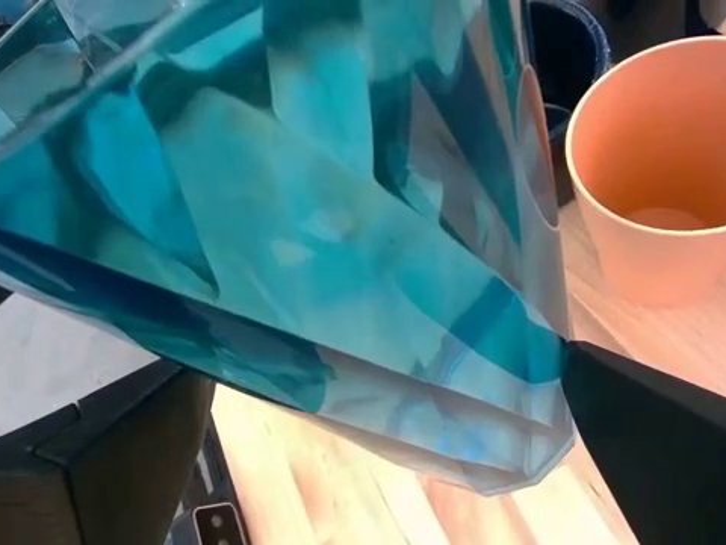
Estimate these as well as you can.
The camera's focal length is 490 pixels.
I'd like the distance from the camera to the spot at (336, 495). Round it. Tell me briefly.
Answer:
Around 36 cm.
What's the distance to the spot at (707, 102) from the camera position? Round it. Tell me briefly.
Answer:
Its depth is about 19 cm.
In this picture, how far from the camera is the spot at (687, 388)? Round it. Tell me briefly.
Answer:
Its depth is about 8 cm.
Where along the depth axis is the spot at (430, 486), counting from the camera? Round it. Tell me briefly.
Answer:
About 34 cm from the camera.
